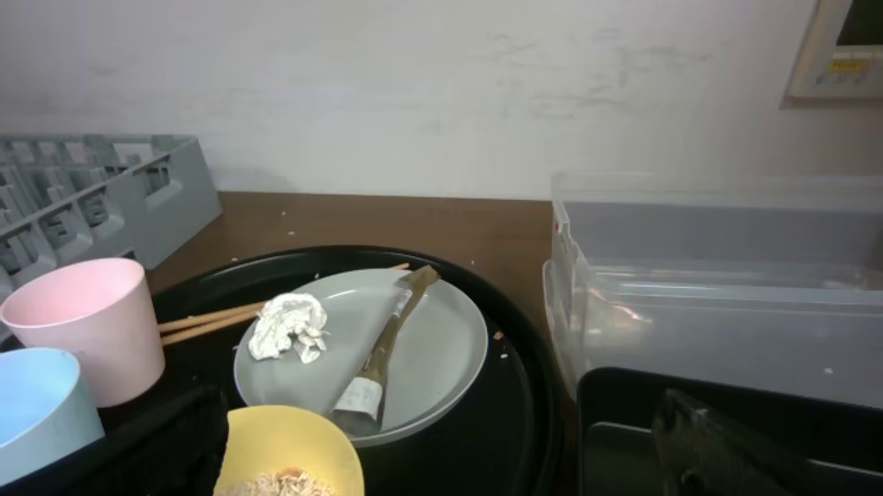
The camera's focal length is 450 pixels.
In a NumPy image array indexed as img[row, col] with row 0 at the top, is the row index of the pink cup located at (80, 290) smaller than that of the light-blue cup located at (50, 425)? yes
After turning this image 90 degrees to the left, is the pink cup located at (80, 290) in the top or bottom half? bottom
The pink cup located at (80, 290) would linger in the frame longest under a pan in which direction, left or right? left
